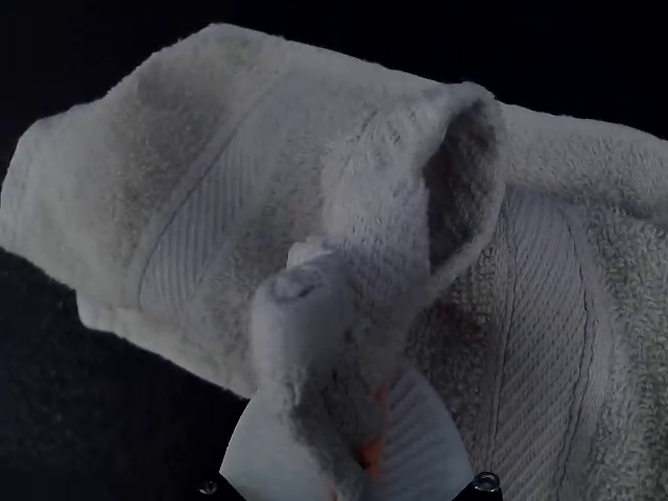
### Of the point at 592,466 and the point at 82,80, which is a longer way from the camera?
the point at 82,80

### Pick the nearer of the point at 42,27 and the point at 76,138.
the point at 76,138

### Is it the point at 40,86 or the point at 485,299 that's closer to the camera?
the point at 485,299

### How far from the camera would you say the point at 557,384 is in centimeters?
approx. 13.8 cm

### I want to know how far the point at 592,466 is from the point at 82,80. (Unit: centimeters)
approx. 28.6 cm

